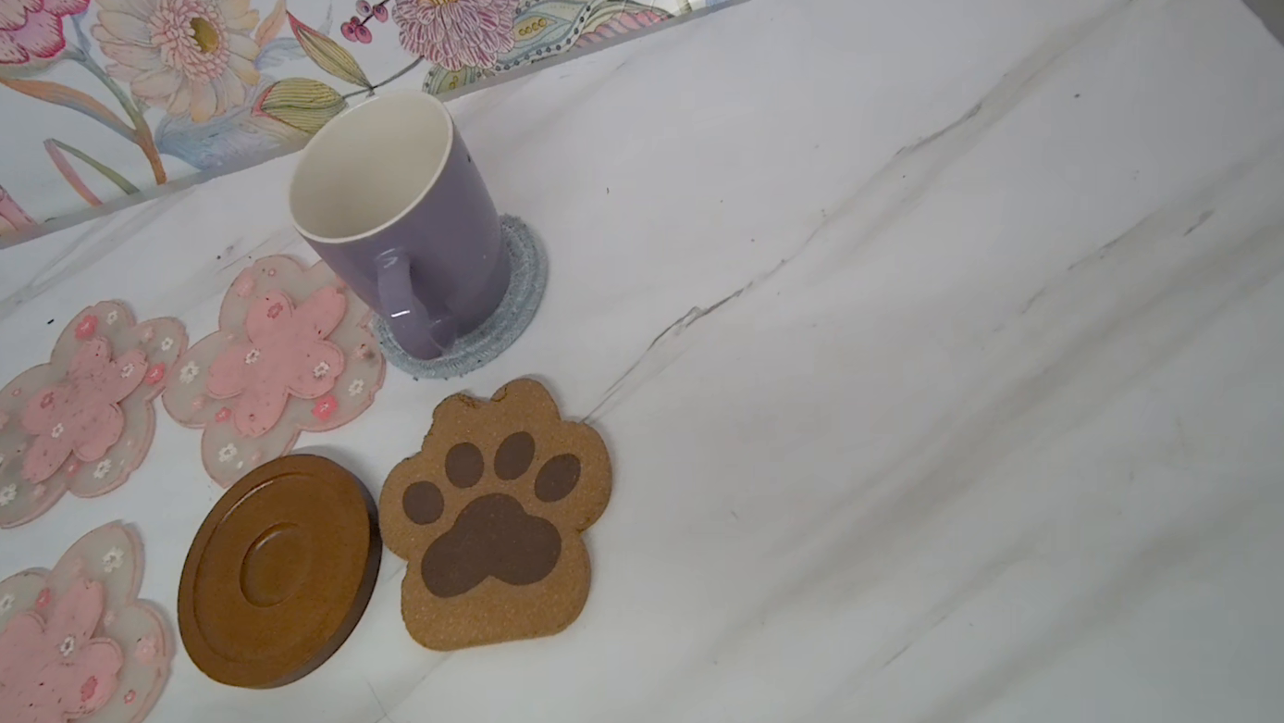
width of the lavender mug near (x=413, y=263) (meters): 0.08
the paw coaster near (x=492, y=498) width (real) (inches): 4
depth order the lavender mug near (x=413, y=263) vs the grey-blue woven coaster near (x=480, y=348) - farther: grey-blue woven coaster
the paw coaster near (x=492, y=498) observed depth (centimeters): 30
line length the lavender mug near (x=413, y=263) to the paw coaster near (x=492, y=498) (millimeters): 107
